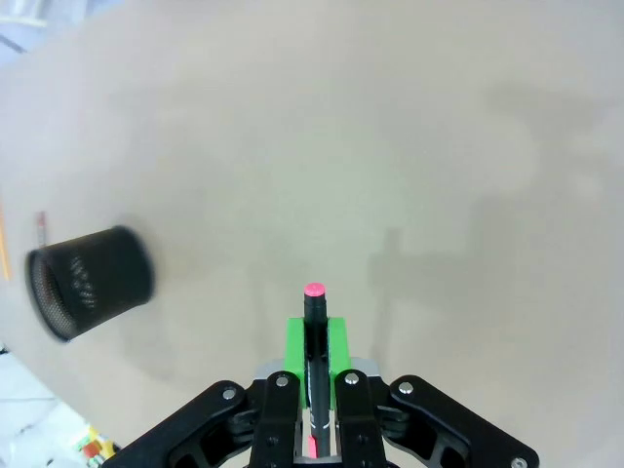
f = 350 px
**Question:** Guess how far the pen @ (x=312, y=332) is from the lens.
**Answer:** 13.9 cm or so.

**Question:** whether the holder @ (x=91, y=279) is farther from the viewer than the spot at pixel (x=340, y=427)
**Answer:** yes

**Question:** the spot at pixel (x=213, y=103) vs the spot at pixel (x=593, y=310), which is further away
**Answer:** My answer is the spot at pixel (x=213, y=103).

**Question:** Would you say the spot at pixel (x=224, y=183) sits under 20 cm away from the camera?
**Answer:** no

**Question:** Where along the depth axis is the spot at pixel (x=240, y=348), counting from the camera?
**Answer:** 28.9 cm or so.

